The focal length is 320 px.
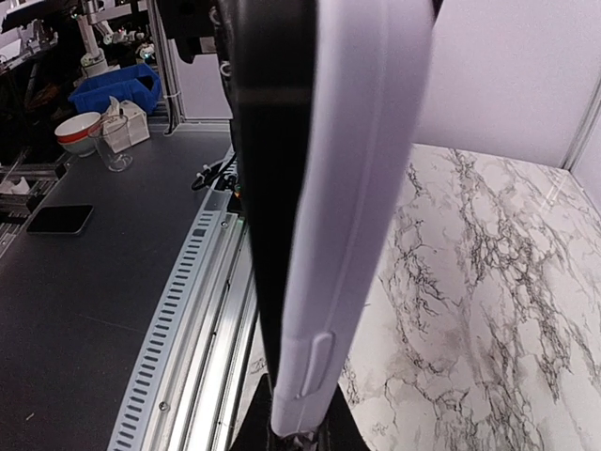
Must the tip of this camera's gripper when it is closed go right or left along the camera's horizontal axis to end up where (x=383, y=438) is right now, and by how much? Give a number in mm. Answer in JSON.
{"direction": "right", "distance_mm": 90}

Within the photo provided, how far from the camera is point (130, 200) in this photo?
20.63 inches

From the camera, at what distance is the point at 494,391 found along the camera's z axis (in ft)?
0.951

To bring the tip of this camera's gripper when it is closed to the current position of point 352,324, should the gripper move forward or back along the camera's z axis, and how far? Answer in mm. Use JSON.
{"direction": "back", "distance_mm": 40}

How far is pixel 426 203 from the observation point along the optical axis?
0.518 meters

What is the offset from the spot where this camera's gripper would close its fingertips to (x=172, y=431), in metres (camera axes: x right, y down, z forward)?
(-0.125, 0.162, 0.177)

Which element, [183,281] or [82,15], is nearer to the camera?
[183,281]

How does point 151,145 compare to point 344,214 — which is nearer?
point 344,214

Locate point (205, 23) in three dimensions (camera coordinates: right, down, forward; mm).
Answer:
(-32, -73, 101)

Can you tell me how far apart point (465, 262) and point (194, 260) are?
38.8cm

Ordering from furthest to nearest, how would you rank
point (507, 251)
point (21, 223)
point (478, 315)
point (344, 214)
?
point (21, 223) > point (507, 251) > point (478, 315) > point (344, 214)

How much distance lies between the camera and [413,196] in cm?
53.0

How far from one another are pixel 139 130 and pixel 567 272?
890mm

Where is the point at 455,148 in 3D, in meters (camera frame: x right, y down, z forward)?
(0.388, -0.176, 0.691)

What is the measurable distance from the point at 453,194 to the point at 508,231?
0.400 feet

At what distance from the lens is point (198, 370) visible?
32.2cm

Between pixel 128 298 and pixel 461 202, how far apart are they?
1.812 ft

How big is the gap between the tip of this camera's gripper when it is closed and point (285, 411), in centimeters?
3.3

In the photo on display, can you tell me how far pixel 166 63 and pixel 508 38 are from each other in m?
0.745

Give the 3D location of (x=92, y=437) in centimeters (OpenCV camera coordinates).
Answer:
(-21.9, 23.4, 25.3)

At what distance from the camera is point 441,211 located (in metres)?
0.502

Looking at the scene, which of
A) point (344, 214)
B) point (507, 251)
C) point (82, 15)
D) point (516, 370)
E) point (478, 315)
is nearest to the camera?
point (344, 214)

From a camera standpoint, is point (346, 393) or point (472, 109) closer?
point (346, 393)

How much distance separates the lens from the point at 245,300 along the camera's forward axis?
1.276 ft

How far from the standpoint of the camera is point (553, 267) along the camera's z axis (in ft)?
1.349

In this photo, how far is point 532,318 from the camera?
0.352 meters

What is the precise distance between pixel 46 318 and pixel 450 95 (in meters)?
0.847
